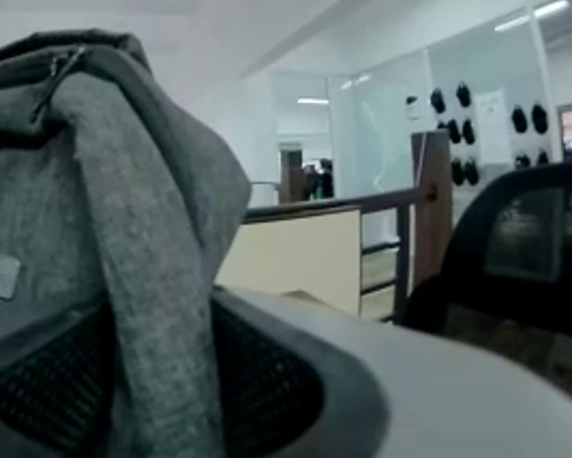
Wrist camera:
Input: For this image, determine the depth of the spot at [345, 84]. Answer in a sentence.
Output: By my estimate, the spot at [345, 84] is 446 cm from the camera.
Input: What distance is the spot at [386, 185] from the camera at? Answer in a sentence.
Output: The range from the camera to the spot at [386, 185] is 441 cm.
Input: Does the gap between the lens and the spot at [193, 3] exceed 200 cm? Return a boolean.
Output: true
